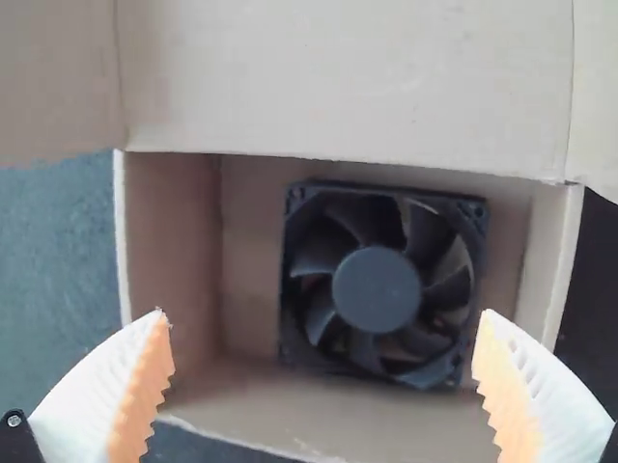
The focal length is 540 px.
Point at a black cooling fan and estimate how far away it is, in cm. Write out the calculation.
Location: (381, 280)
Edge pixels: (282, 274), (474, 295)
Apparent span = sqrt((474 - 282)^2 + (295 - 274)^2) = 193 px
True span ≈ 9.1 cm
Distance = focal length * true span / apparent span = 540 * 9.1 / 193 = 25.5 cm
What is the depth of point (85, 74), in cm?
16.7
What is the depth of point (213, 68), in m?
0.172
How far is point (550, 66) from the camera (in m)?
0.141
